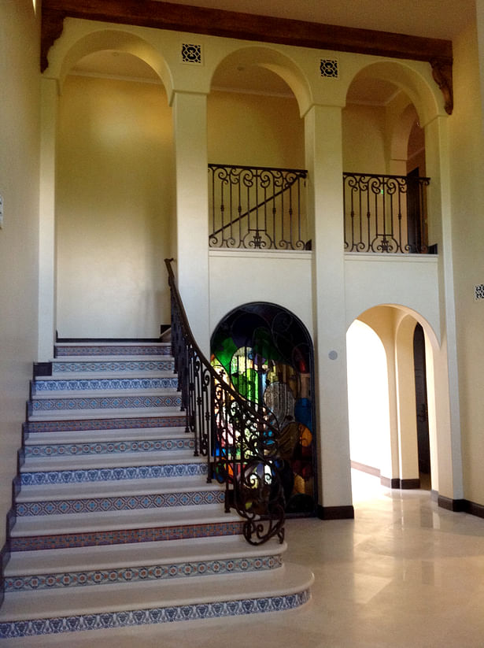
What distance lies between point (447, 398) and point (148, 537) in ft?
15.1

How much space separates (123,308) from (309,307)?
2.94 metres

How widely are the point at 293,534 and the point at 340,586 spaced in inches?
64.2

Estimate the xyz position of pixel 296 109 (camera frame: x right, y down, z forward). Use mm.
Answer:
(879, -3467, 9531)

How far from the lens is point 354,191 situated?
9.21 m

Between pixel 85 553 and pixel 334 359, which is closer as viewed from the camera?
pixel 85 553

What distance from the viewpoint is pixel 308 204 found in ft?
24.9

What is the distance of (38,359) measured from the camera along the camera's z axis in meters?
6.32

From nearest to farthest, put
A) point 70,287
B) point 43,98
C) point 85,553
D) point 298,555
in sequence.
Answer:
point 85,553, point 298,555, point 43,98, point 70,287

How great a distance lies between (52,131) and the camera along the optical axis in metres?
6.59

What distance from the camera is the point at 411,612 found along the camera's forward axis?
4250 millimetres

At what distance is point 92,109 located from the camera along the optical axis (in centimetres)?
879

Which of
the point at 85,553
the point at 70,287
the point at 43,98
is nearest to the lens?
the point at 85,553

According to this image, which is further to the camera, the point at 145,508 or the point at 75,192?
the point at 75,192

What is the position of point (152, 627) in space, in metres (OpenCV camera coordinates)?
(-0.59, 2.01, 3.89)

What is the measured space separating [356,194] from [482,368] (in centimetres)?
358

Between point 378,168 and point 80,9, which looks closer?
point 80,9

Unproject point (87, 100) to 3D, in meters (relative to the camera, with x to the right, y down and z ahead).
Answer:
(-2.30, -3.33, 8.77)

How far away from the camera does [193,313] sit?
688cm

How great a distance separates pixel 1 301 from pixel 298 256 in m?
4.06

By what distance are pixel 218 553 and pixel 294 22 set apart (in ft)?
20.2

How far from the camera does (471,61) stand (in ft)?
24.2

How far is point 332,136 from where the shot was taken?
24.4 ft
